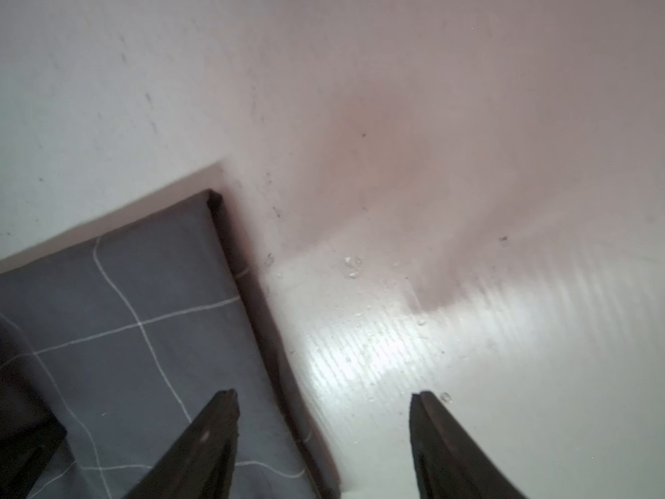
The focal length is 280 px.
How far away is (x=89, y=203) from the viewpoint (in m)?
0.15

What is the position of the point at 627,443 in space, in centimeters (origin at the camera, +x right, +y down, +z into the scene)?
(12.5, 7.6, 11.7)

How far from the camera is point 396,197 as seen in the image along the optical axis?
11.3 cm

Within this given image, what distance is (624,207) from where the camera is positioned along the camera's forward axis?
0.312 feet

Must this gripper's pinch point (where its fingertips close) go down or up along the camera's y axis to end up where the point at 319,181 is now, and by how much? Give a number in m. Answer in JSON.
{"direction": "up", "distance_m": 0.077}

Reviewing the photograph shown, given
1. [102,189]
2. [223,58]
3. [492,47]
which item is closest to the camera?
[492,47]

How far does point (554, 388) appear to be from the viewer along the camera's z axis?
0.388 feet

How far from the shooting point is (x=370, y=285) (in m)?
0.13

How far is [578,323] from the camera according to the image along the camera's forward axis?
109mm

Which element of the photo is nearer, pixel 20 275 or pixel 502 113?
pixel 502 113

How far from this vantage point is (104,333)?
16.1 centimetres

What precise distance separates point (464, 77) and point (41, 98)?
0.645 ft

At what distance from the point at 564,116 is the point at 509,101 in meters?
0.02

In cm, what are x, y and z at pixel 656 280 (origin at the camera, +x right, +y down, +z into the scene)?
(11.6, 1.0, 9.9)

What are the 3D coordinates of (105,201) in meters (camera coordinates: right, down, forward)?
(-0.119, -0.024, 0.147)

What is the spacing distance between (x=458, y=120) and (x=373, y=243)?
0.175ft

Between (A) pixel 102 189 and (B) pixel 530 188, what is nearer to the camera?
(B) pixel 530 188

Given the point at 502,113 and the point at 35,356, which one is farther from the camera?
the point at 35,356

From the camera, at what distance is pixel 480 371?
0.408 feet

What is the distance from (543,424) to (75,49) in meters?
0.26

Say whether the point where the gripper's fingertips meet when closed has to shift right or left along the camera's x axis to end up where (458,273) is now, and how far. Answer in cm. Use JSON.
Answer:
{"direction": "right", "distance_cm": 5.1}

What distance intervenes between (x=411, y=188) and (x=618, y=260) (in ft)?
0.25

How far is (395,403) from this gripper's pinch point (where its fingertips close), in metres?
0.06

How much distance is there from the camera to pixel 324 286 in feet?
0.43

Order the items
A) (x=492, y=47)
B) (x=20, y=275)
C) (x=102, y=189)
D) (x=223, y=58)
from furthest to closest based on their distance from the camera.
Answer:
(x=20, y=275)
(x=102, y=189)
(x=223, y=58)
(x=492, y=47)

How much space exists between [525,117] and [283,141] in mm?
90

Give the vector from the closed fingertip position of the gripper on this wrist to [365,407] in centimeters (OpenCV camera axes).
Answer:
(1.6, 2.6, 5.0)
